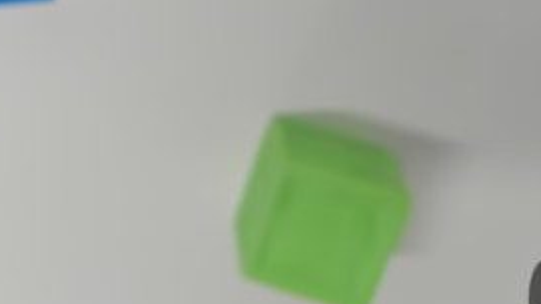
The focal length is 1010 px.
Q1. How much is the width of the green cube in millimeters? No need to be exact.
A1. 68 millimetres.

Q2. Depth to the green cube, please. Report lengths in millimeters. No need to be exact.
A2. 402 millimetres.

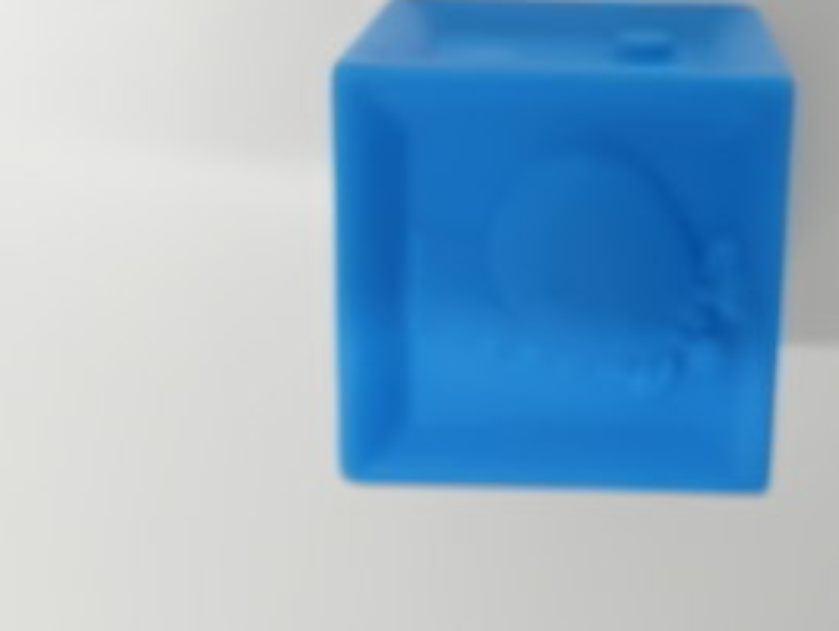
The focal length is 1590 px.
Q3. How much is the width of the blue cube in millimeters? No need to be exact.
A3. 53 millimetres.

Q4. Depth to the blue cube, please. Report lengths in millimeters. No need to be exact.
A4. 189 millimetres.

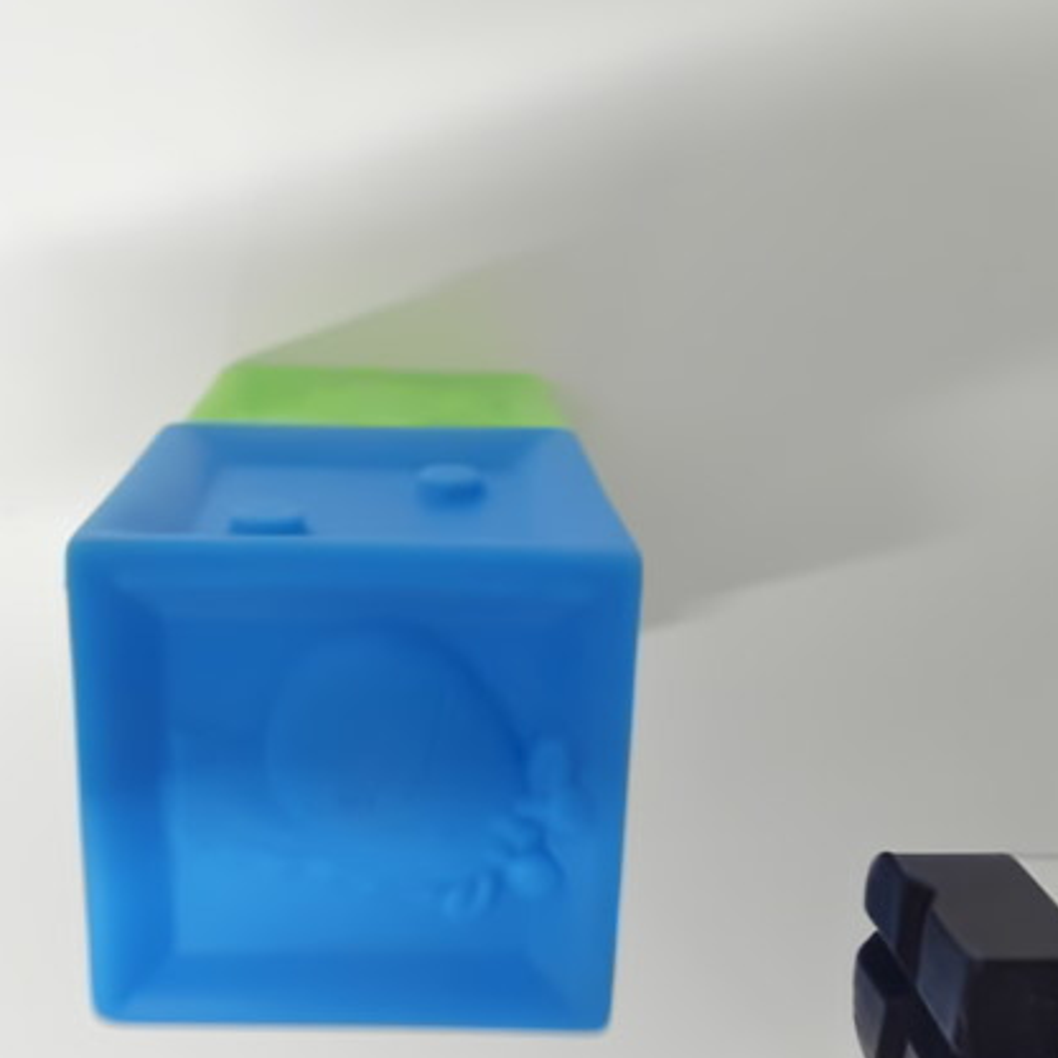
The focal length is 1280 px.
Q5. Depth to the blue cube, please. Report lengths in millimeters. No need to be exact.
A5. 122 millimetres.

